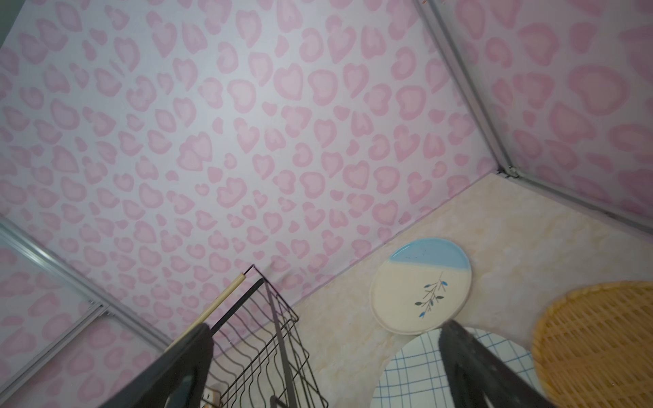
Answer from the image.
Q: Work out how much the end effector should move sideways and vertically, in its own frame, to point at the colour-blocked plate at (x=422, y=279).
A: 7.8 inches to the right, 9.3 inches down
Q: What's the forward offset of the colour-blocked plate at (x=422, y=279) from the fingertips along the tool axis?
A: 10.9 inches
